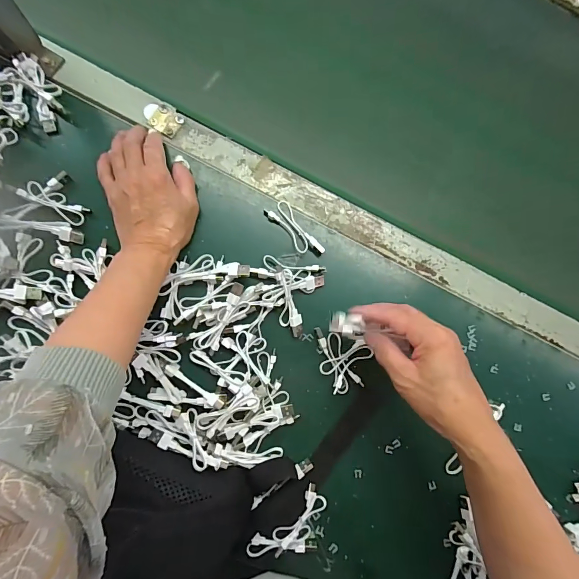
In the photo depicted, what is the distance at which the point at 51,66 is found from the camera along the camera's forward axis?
0.418 m

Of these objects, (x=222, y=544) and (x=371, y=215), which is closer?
(x=222, y=544)

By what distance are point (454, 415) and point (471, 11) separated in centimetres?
57.3

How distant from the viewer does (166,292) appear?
0.388 metres

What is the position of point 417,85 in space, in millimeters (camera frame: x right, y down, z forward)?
(215, -342, 610)

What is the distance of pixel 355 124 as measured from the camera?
0.683 m

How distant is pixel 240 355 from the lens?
1.258 feet

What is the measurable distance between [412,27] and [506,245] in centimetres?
37.5

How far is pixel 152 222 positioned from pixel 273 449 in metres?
0.258

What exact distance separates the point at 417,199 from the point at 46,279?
576mm

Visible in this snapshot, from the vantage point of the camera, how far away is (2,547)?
0.173 meters

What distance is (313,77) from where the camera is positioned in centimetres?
66.9

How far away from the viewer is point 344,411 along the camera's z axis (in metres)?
0.395

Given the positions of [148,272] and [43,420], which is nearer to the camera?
[43,420]

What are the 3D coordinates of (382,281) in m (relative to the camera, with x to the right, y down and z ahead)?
(0.106, -0.009, 0.417)

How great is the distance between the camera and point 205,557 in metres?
0.334

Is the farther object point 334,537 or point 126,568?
point 334,537

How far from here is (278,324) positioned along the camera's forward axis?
40.1 centimetres

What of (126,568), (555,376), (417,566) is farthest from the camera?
(555,376)

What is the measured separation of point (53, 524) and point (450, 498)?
0.369 meters

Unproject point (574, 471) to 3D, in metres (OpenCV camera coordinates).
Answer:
(0.320, 0.205, 0.402)

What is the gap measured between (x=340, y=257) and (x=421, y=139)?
1.172 feet

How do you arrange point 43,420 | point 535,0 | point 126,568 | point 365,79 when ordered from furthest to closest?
point 365,79 > point 535,0 > point 126,568 > point 43,420
